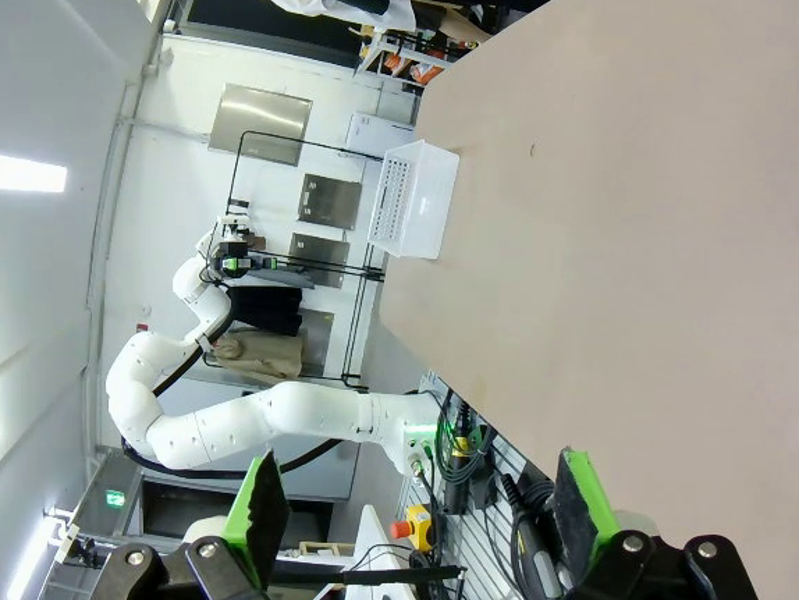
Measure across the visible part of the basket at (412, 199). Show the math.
Physical span ≈ 20.0 cm
Edge pixels: (400, 257), (425, 143)
Span in the image = √((425 − 400)² + (257 − 143)²) = 117 px
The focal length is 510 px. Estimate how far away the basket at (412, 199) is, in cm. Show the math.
Distance from the camera = focal length × physical span ÷ span in the image = 510 × 20.0 ÷ 117 = 87.2 cm
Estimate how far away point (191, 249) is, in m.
3.794
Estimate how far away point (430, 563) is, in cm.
95.1
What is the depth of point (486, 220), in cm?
72.8
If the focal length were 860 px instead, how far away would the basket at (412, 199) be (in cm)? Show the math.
Distance from the camera = focal length × physical span ÷ span in the image = 860 × 20.0 ÷ 117 = 147.0 cm
